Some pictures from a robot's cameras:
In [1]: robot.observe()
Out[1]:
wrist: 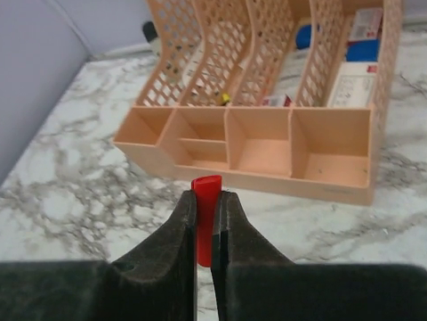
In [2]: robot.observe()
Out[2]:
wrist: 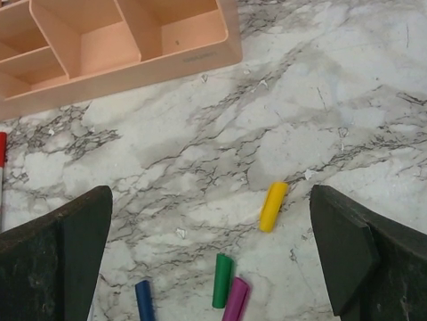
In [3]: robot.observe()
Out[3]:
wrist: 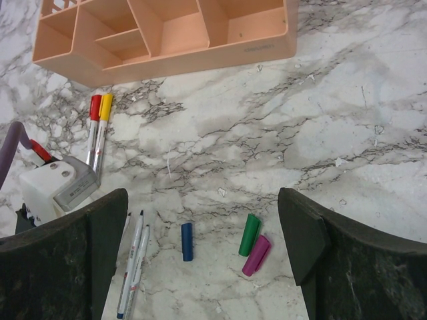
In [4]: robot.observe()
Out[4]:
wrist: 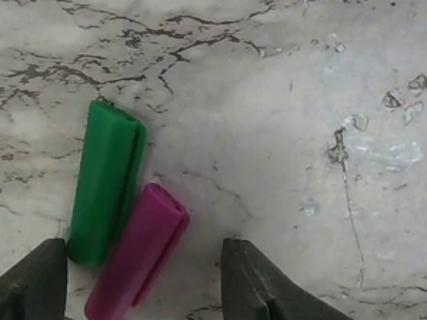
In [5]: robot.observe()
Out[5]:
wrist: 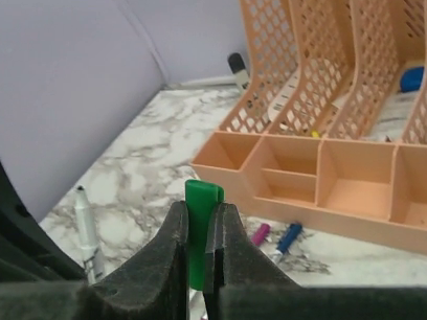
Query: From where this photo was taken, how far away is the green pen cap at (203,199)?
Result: ~140 millimetres
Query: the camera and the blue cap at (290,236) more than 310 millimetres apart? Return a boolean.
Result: true
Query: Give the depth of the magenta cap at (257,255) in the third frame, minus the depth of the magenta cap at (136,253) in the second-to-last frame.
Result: 116 millimetres
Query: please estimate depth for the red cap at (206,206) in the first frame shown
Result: ~135 millimetres
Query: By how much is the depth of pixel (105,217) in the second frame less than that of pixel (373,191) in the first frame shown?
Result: 232 millimetres
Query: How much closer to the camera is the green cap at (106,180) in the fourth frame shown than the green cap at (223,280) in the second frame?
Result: 148 millimetres
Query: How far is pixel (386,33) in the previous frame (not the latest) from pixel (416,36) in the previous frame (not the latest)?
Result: ~7 millimetres
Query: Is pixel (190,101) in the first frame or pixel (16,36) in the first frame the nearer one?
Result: pixel (190,101) in the first frame
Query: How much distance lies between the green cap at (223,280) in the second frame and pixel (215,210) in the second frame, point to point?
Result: ~58 millimetres
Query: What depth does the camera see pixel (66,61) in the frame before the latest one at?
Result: ~136 millimetres
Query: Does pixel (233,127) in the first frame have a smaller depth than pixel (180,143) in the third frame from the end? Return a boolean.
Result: false
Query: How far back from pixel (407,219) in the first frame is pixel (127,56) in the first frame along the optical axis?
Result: ~437 millimetres
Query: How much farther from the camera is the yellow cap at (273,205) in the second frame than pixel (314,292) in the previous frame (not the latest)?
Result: 123 millimetres
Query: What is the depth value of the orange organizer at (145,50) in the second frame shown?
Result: ~318 millimetres
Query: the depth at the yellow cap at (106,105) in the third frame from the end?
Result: ~383 millimetres
